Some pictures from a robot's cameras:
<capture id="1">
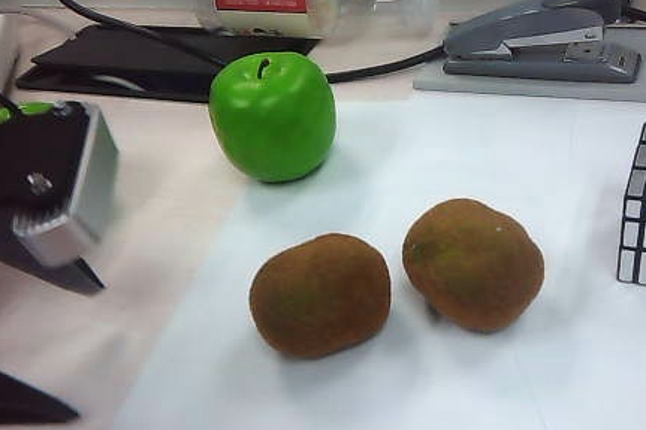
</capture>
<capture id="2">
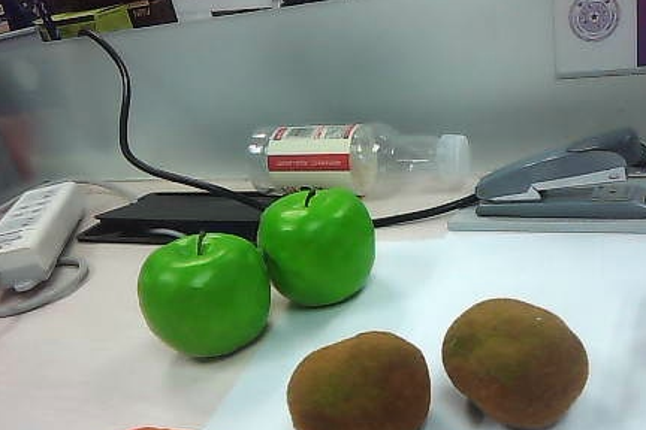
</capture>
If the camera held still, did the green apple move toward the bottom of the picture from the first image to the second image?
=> yes
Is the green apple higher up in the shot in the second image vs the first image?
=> no
